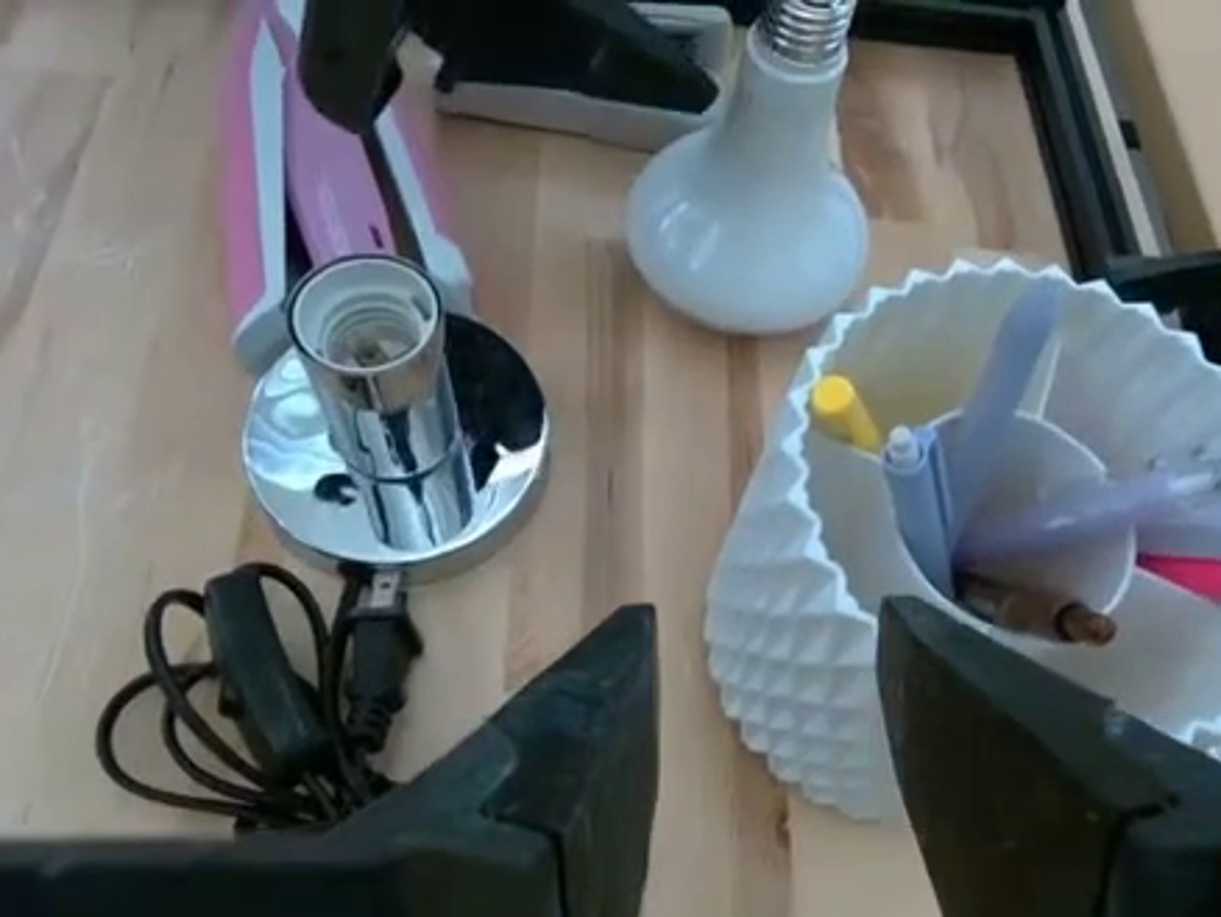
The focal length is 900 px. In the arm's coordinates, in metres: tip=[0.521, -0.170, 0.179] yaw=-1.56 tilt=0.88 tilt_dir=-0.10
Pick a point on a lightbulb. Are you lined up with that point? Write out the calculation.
Lightbulb: at (745, 213)
Where the gripper would land if it went straight down: (635, 866)
Error right in the image ≈ 0.027 m
Error up in the image ≈ 0.203 m
Image right, in the arm's axes = (cos(yaw), sin(yaw)) = (cos(-1.56), sin(-1.56)) = (0.011, -1.000)
Image up, in the arm's axes = (-sin(yaw), cos(yaw)) = (1.000, 0.011)
Move = error right × image right + error up × image up = 0.027 × (0.011, -1.000) + 0.203 × (1.000, 0.011) = (0.203, -0.025) m
Goal = tip + move = (0.521, -0.170) + (0.203, -0.025) = (0.724, -0.195) m
Length of the move = √(0.203² + (-0.025)²) = 0.205 m
Lined up (within 0.02 m)? 0.205 ≥ 0.02, so no
